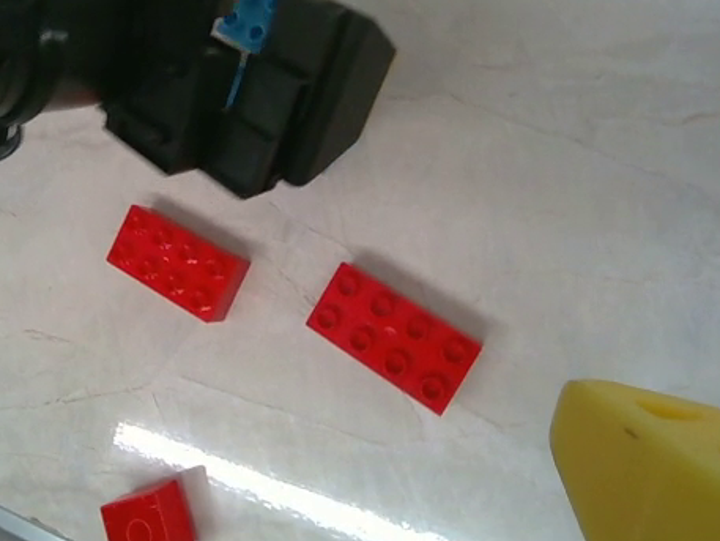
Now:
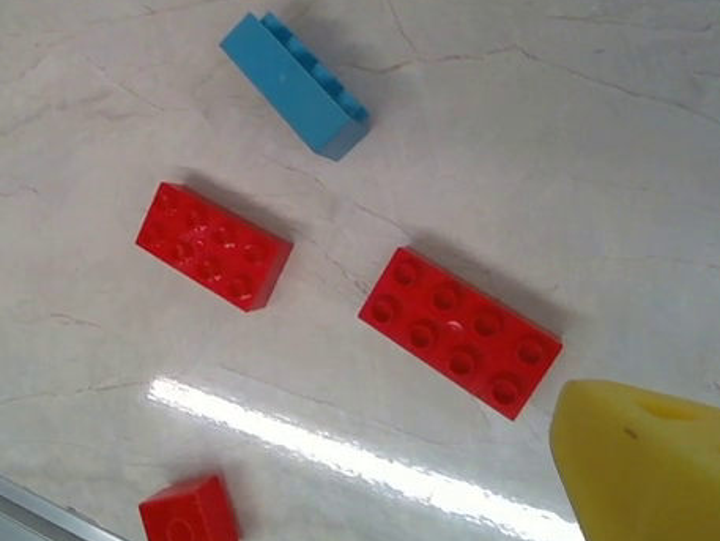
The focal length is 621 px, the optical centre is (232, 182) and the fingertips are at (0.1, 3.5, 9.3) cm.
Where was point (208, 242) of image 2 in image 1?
[173, 259]
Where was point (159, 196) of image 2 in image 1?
[130, 217]
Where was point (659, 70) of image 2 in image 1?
[561, 111]
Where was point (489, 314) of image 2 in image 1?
[420, 320]
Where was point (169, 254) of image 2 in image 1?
[137, 270]
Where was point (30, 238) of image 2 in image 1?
[6, 258]
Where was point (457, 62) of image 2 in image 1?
[396, 103]
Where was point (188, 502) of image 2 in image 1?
[147, 503]
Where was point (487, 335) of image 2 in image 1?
[418, 338]
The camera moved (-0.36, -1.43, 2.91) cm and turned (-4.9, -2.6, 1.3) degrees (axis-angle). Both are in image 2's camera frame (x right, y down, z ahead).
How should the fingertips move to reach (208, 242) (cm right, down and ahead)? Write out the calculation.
In image 1: (173, 259)
Lens distortion: small
Without the rotation = (173, 259) rotated by (4.9, 2.6, -1.3) degrees = (203, 206)
Parallax in y = 206 - 242 = -36 px
Pixels from centre = 206 - 182 = 24 px
Depth = (focal length · move down - pixels from centre · move ahead) / parallax = (621 · (-1.43) - 24 · 2.91) / (-36) = (-888.03 - 69.84) / (-36) = -957.87 / (-36) = 26.6 cm
Right of the camera = (x - centre x) · depth / focal length = (208 - 232) · 26.6 / 621 = -1.0 cm
Down from the camera = (y - centre y) · depth / focal length = (242 - 182) · 26.6 / 621 = 2.6 cm
From the fingertips = (right, down, depth) - fingertips = (-1.0, 2.6, 26.6) - (0.1, 3.5, 9.3) = (-1.1, -0.9, 17.3) cm
Between the fingers? no
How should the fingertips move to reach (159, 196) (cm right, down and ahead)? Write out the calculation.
In image 1: (130, 217)
Lens distortion: small
Without the rotation = (130, 217) rotated by (4.9, 2.6, -1.3) degrees = (159, 166)
Parallax in y = 166 - 196 = -30 px
Pixels from centre = 166 - 182 = -16 px
Depth = (focal length · move down - pixels from centre · move ahead) / parallax = (621 · (-1.43) - (-16) · 2.91) / (-30) = (-888.03 - (-46.56)) / (-30) = -841.47 / (-30) = 28.0 cm
Right of the camera = (x - centre x) · depth / focal length = (159 - 232) · 28.0 / 621 = -3.3 cm
Down from the camera = (y - centre y) · depth / focal length = (196 - 182) · 28.0 / 621 = 0.6 cm
From the fingertips = (right, down, depth) - fingertips = (-3.3, 0.6, 28.0) - (0.1, 3.5, 9.3) = (-3.4, -2.9, 18.7) cm
Between the fingers? no
